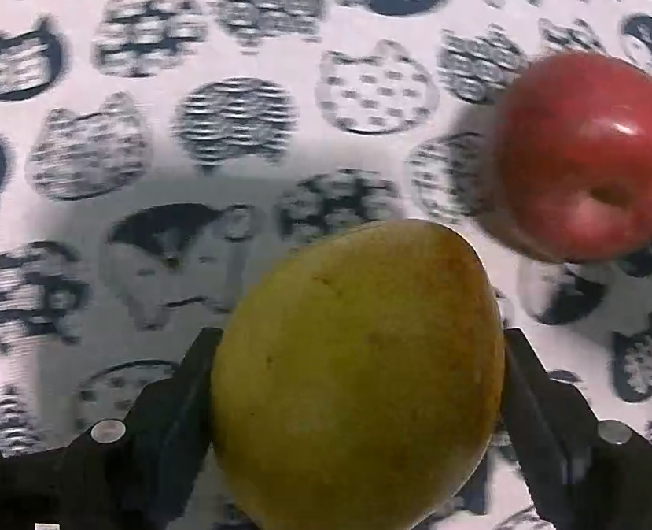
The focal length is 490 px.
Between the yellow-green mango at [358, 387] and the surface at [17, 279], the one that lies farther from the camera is the surface at [17, 279].
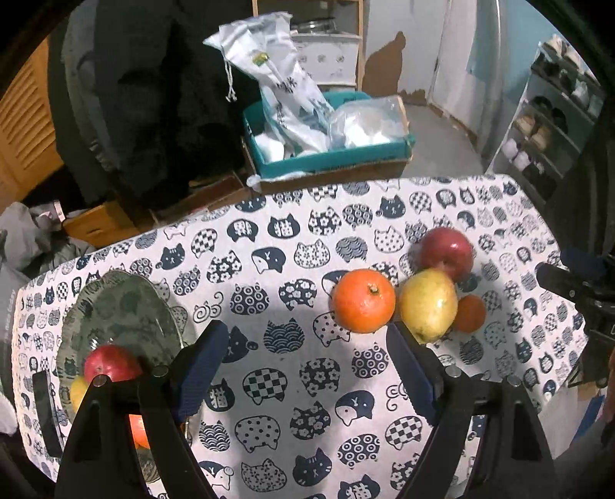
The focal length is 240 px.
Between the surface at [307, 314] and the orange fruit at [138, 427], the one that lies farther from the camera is the surface at [307, 314].
